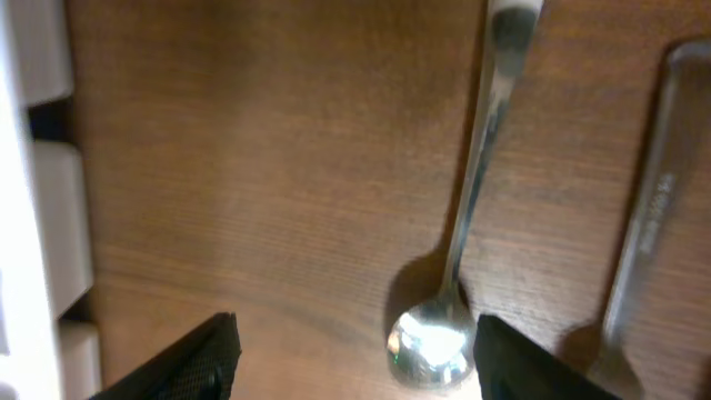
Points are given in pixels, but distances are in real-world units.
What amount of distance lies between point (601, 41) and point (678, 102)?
3.7 cm

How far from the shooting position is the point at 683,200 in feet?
0.469

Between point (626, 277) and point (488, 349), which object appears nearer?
point (488, 349)

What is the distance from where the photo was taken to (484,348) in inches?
3.42

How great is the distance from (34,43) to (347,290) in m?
0.172

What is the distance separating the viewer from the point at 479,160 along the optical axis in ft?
0.501

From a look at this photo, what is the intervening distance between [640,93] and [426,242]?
0.102 meters

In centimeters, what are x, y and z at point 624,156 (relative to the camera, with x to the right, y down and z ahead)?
(10.9, -1.7, 14.3)

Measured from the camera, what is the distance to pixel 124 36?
165 millimetres

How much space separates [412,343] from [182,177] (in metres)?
0.141

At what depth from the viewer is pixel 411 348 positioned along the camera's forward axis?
17.9cm

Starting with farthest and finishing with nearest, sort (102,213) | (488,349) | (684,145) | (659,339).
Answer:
(102,213) → (659,339) → (684,145) → (488,349)

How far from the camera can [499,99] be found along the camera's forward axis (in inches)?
5.71

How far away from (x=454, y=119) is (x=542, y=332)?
10.8 centimetres

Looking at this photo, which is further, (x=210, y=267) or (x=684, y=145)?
(x=210, y=267)

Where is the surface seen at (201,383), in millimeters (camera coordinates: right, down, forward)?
(-32, 39, 75)

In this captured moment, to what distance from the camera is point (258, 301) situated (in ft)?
0.625

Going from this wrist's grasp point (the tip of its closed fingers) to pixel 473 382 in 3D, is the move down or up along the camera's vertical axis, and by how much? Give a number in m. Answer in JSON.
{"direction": "down", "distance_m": 0.058}

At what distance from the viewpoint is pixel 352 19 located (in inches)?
5.79

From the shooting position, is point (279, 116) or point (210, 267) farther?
point (210, 267)

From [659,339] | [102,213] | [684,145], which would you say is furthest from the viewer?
[102,213]

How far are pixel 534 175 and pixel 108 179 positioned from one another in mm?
207

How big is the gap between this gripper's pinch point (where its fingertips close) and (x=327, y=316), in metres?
0.095

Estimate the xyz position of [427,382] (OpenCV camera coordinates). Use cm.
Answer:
(3.8, 9.5, 18.4)

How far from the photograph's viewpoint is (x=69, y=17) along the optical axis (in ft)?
0.549

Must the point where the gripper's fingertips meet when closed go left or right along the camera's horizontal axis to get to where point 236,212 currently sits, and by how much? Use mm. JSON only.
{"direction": "left", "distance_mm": 58}

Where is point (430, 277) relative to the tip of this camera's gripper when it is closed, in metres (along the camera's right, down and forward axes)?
(0.037, 0.002, 0.075)
